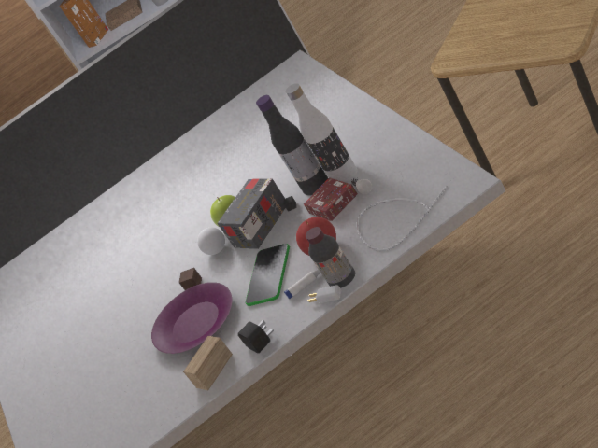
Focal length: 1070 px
Prompt: Tell me the distance between the camera and the plate at x=192, y=317. Measure in feet.
Response: Somewhere near 6.8 ft.

Prompt: If I'm looking through this camera, how far away is point x=332, y=135, in feet?
Response: About 6.9 ft from the camera.

Prompt: Find the distance between the bottle at x=329, y=259 and the camera. Measure in feet.
Response: Maybe 6.2 ft.

